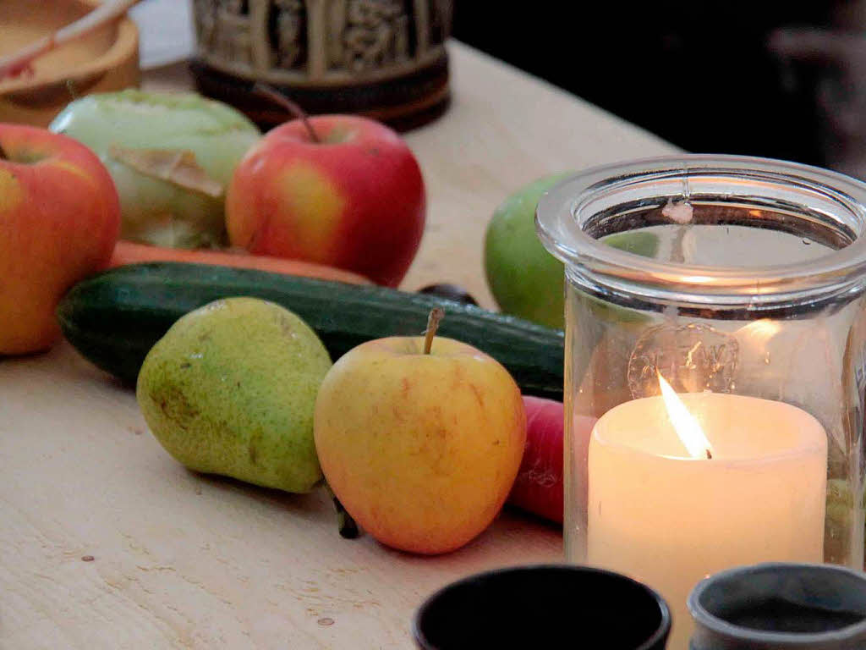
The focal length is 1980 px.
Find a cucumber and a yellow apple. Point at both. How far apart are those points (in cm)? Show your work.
Cucumber: at (327, 307), depth ≈ 75.7 cm
Yellow apple: at (419, 440), depth ≈ 64.0 cm
Offset in the image plane ≈ 5.7 cm
Depth offset = 75.7 − 64.0 = 11.7 cm
Distance = √(offset in the image plane² + depth offset²) = √(5.7² + 11.7²) = 13.0 cm
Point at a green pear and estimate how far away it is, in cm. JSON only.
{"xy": [238, 393], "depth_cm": 68.7}
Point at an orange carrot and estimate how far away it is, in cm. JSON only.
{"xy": [230, 260], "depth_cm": 82.0}
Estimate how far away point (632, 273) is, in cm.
56.5
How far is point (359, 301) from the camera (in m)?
0.757
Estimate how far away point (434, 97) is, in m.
1.068
